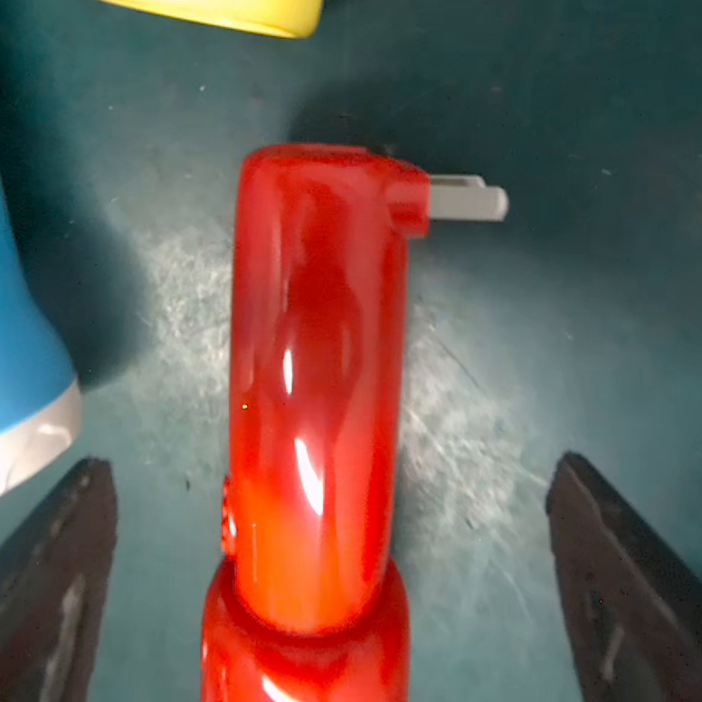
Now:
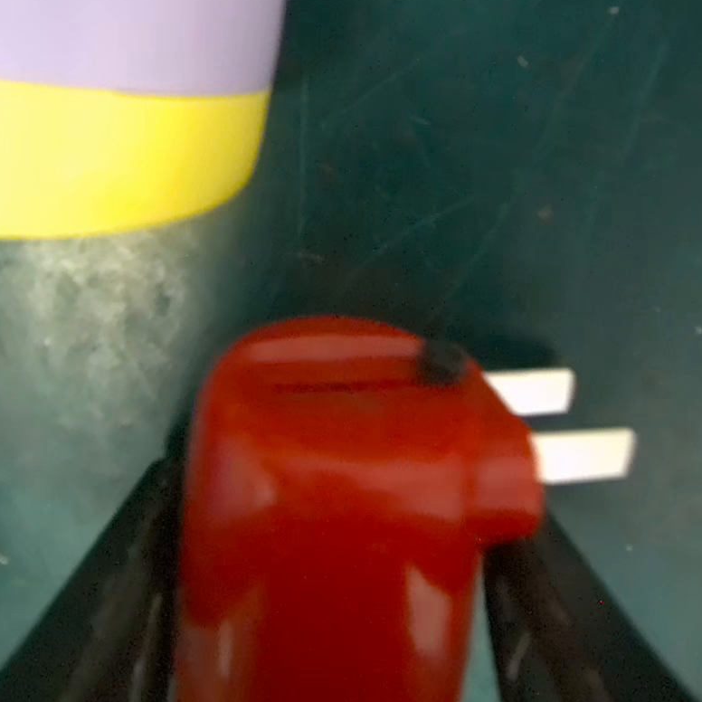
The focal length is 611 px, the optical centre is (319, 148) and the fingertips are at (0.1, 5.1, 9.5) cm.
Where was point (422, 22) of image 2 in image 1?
out of view
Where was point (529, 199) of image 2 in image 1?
[488, 79]
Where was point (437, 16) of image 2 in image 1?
out of view
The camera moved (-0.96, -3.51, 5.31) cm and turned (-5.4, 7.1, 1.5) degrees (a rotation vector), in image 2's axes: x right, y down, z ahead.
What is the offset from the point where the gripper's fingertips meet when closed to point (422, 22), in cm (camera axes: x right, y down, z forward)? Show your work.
Same point in image 1: out of view, so can't triangulate
Depth by eye ≈ 8.1 cm
Right of the camera = (x − centre x) × depth ÷ focal length = (422 − 319) × 8.1 ÷ 611 = 1.4 cm
Down from the camera = (y − centre y) × depth ÷ focal length = (22 − 148) × 8.1 ÷ 611 = -1.7 cm
From the fingertips = (right, down, depth) − fingertips = (1.4, -1.7, 8.1) − (0.1, 5.1, 9.5) = (1.3, -6.8, -1.4) cm
If I closed now, would that point be between the fingertips? no
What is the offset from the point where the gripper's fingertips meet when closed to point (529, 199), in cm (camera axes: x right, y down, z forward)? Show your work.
Same point in image 1: (488, 79)
Lens distortion: small
Corrected for the turn = (488, 79) rotated by (5.4, -7.1, -1.5) degrees = (408, 19)
Shift in y = 19 − 199 = -180 px
Pixels from centre = 19 − 148 = -129 px
Depth = (focal length × move down − pixels from centre × move ahead) ÷ shift = (611 × (-3.51) − (-129) × 5.31) ÷ (-180) = (-2144.61 − (-684.99)) ÷ (-180) = -1459.62 ÷ (-180) = 8.1 cm
Right of the camera = (x − centre x) × depth ÷ focal length = (529 − 319) × 8.1 ÷ 611 = 2.8 cm
Down from the camera = (y − centre y) × depth ÷ focal length = (199 − 148) × 8.1 ÷ 611 = 0.7 cm
From the fingertips = (right, down, depth) − fingertips = (2.8, 0.7, 8.1) − (0.1, 5.1, 9.5) = (2.7, -4.4, -1.4) cm
If I closed now, would that point be between the fingertips? no
